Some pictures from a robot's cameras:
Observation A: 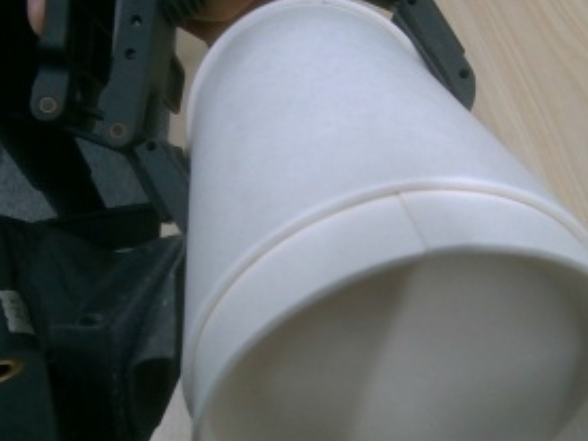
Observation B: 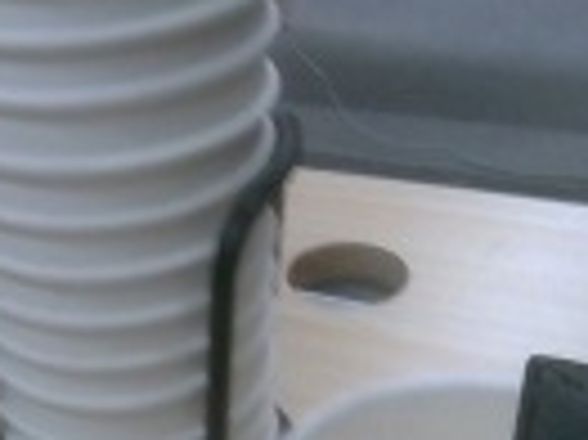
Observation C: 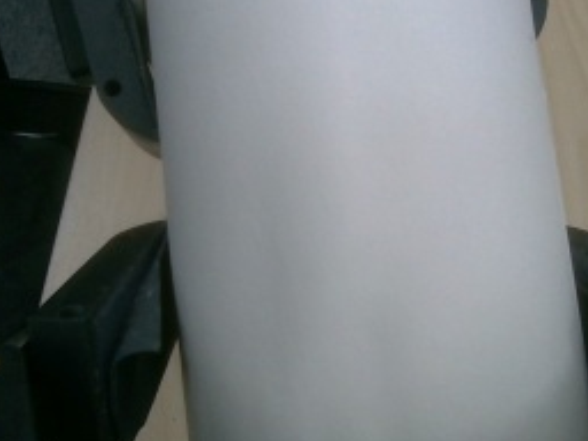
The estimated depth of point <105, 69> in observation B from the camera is 20.7 centimeters.
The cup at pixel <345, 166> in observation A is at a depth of 5.9 centimeters.
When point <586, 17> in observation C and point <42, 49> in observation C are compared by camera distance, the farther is point <42, 49> in observation C.
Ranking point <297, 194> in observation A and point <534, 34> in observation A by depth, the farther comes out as point <534, 34> in observation A.
